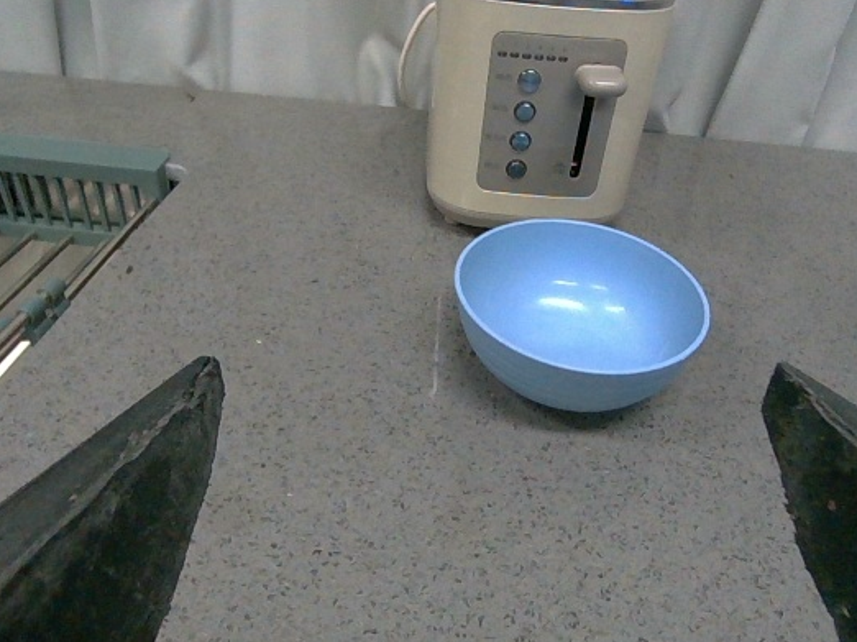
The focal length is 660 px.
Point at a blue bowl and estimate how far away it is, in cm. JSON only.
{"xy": [585, 317], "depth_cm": 41.2}
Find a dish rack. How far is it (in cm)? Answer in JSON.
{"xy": [27, 214], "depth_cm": 61.2}
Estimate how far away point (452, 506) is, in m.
0.301
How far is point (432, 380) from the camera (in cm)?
37.1
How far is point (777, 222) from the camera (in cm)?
55.5
